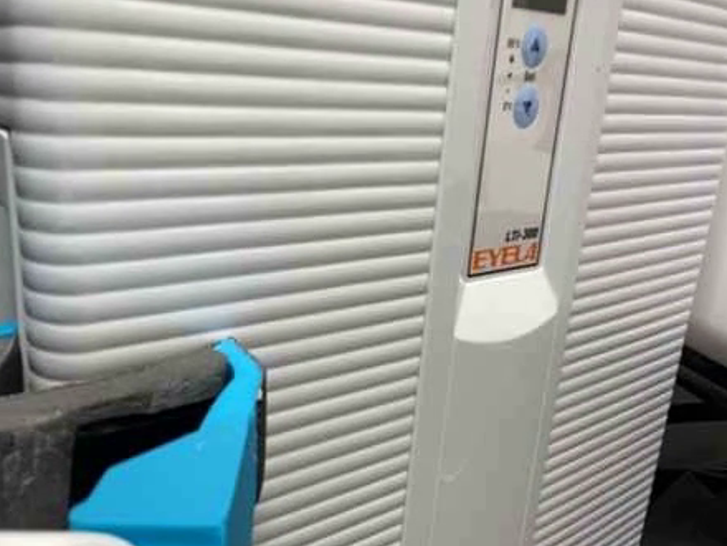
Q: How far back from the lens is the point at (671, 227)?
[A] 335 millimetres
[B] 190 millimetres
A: A
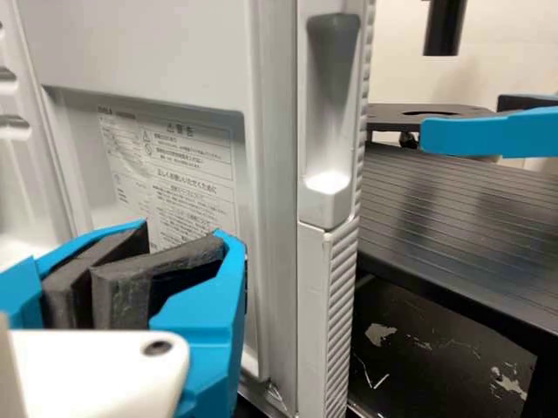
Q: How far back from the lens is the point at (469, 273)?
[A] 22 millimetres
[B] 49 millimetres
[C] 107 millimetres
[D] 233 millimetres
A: D
